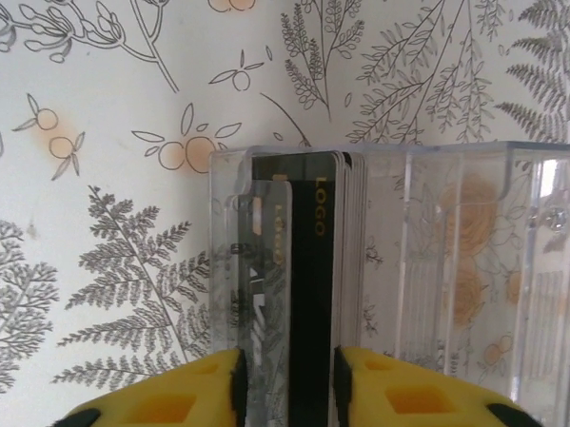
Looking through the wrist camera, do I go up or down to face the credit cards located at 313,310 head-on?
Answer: Up
